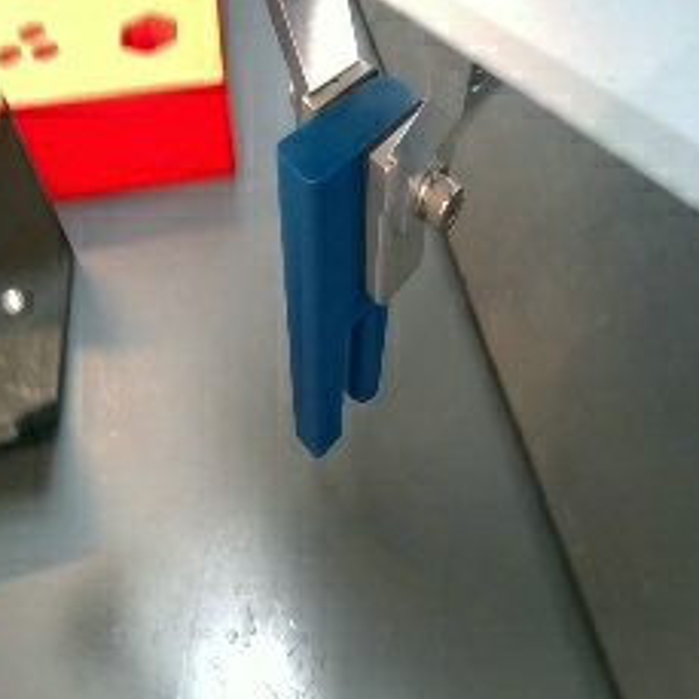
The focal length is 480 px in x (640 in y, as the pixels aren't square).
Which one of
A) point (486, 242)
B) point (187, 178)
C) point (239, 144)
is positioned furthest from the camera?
point (239, 144)

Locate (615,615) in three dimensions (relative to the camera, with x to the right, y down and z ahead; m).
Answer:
(0.097, 0.073, 0.175)

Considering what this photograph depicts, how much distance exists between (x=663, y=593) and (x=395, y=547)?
9.6 cm

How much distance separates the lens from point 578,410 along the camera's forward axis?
0.654 feet

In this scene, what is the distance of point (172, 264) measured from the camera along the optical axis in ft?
0.863

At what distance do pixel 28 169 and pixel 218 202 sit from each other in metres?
0.098

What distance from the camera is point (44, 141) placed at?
0.839 ft

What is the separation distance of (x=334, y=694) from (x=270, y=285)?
152 millimetres

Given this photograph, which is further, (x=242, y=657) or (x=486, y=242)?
(x=486, y=242)

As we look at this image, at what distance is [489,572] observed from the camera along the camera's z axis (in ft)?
0.645

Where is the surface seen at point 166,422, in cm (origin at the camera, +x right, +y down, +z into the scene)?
(-8.5, 2.5, 21.9)

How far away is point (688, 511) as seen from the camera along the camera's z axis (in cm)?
16.6

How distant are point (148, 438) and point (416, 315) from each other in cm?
14.0

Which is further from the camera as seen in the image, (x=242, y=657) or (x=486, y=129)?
(x=486, y=129)

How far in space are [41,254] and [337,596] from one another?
20.3 centimetres

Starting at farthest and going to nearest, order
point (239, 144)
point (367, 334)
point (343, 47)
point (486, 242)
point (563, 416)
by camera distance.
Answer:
1. point (239, 144)
2. point (486, 242)
3. point (563, 416)
4. point (367, 334)
5. point (343, 47)

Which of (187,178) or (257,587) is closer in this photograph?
(257,587)

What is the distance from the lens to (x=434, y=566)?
196 millimetres

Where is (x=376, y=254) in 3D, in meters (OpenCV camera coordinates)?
(0.008, -0.020, 0.131)

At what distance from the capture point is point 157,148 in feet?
0.897

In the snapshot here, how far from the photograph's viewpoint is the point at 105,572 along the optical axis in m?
0.189

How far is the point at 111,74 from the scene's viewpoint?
0.255m

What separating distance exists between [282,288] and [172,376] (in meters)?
0.067
